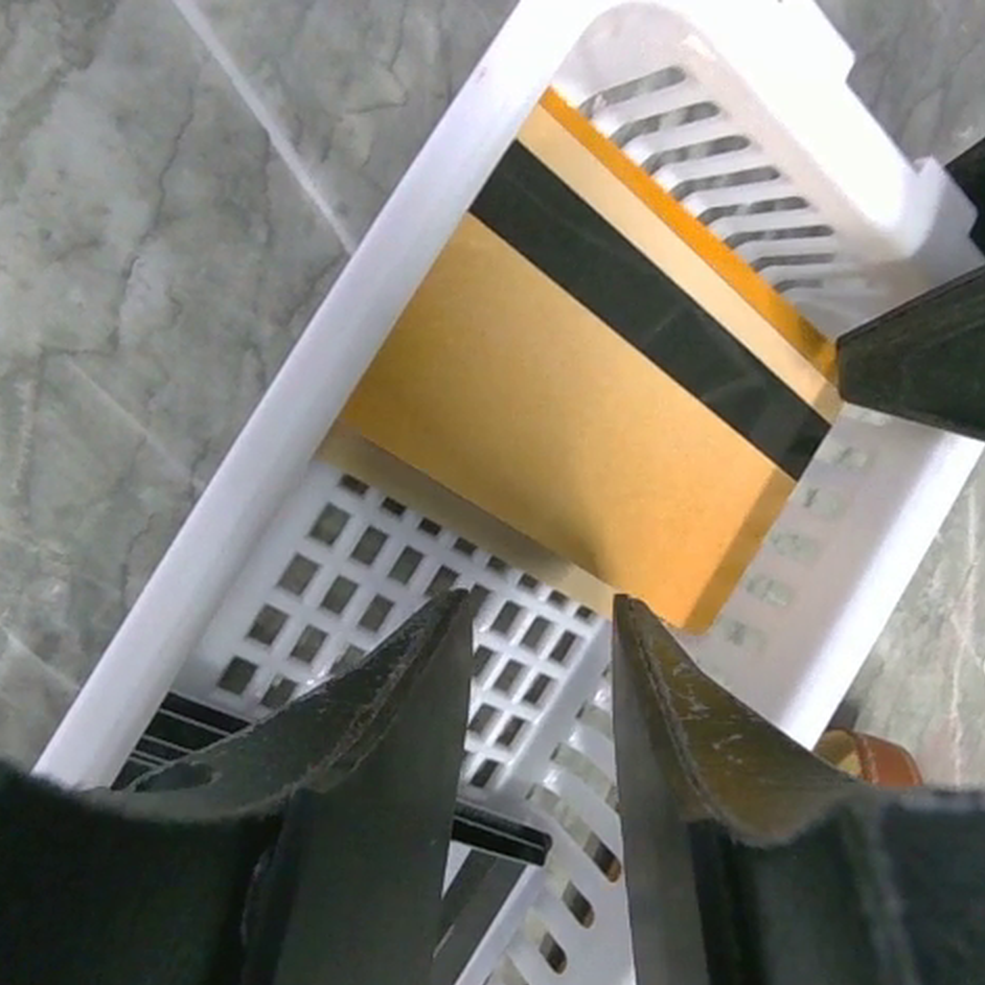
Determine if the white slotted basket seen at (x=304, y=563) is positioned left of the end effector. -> Yes.
